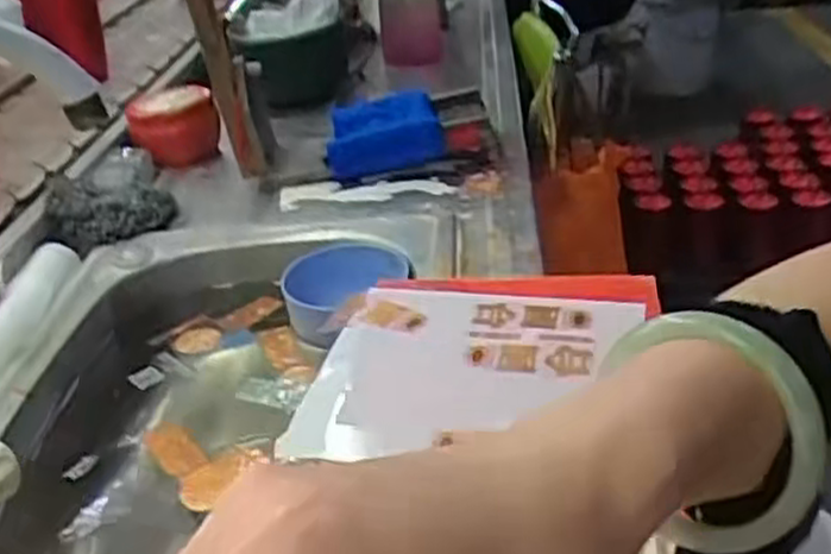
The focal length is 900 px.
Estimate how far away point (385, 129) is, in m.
0.97
